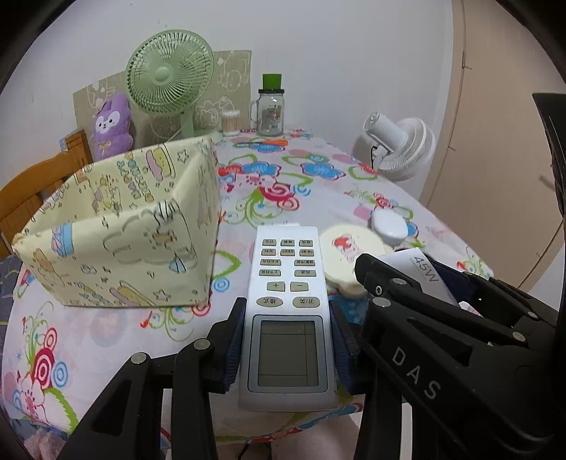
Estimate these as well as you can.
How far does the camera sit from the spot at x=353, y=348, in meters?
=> Approximately 0.073 meters.
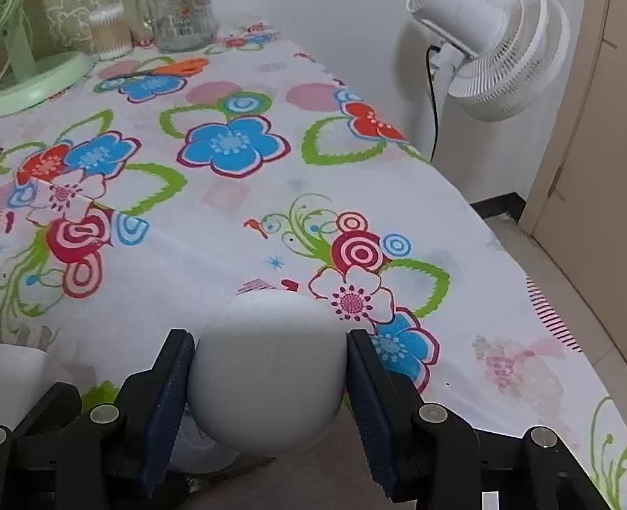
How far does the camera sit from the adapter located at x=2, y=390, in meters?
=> Approximately 0.097 meters.
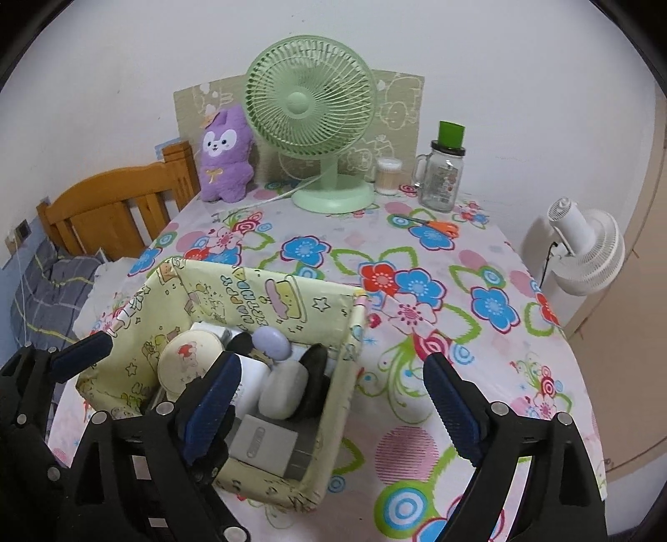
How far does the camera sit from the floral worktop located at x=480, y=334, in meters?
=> Approximately 0.267 meters.
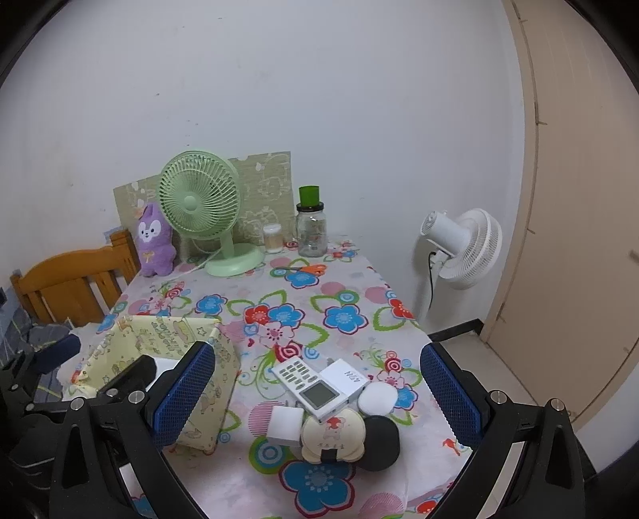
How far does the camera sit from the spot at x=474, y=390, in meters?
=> Approximately 0.069 meters.
